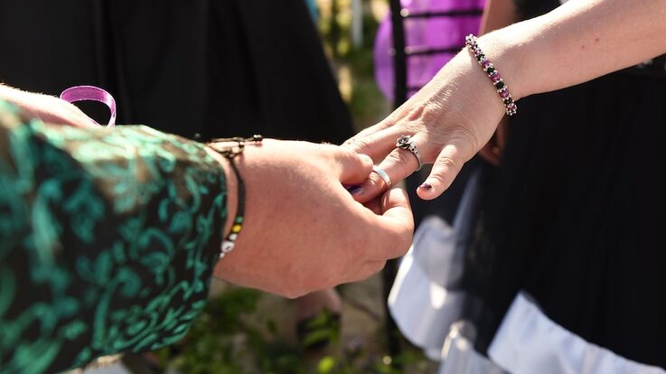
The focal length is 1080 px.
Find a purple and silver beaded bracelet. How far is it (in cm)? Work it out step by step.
Location: (492, 75)
Edges: (467, 35), (515, 112)
Apparent span = sqrt((515 - 467)**2 + (112 - 35)**2) = 91 px
Physical span ~ 5.6 cm
Depth = focal length * physical span / apparent span = 1080 * 5.6 / 91 = 66.5 cm
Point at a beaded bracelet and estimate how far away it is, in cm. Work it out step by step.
Location: (240, 185)
Edges: (230, 251), (236, 137)
Apparent span = sqrt((236 - 230)**2 + (251 - 137)**2) = 114 px
Physical span ~ 5.8 cm
Depth = focal length * physical span / apparent span = 1080 * 5.8 / 114 = 54.9 cm
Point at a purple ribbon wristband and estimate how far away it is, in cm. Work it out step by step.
Location: (92, 97)
Edges: (66, 89), (117, 109)
Apparent span = sqrt((117 - 66)**2 + (109 - 89)**2) = 55 px
Physical span ~ 3.3 cm
Depth = focal length * physical span / apparent span = 1080 * 3.3 / 55 = 64.8 cm
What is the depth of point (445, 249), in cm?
93.9
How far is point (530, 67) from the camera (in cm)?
66.1
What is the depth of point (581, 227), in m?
0.764
